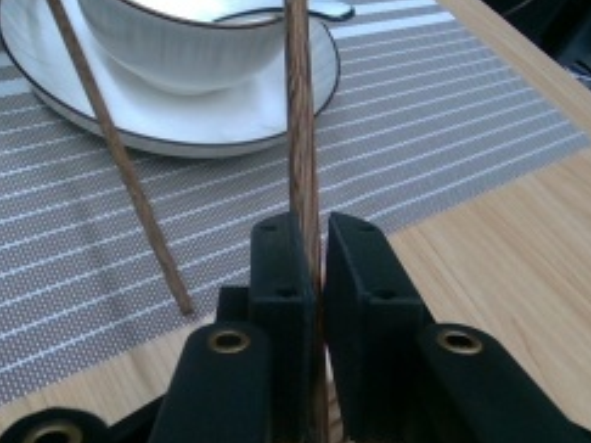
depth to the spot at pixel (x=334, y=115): 325 mm
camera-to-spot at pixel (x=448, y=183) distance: 317 mm
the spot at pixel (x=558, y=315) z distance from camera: 279 mm
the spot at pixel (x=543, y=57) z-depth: 458 mm
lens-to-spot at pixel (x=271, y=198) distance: 268 mm
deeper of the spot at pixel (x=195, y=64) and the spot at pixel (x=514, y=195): the spot at pixel (x=514, y=195)
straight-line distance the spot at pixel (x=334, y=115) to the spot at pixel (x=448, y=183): 79 mm
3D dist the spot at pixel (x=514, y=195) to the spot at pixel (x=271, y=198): 158 mm
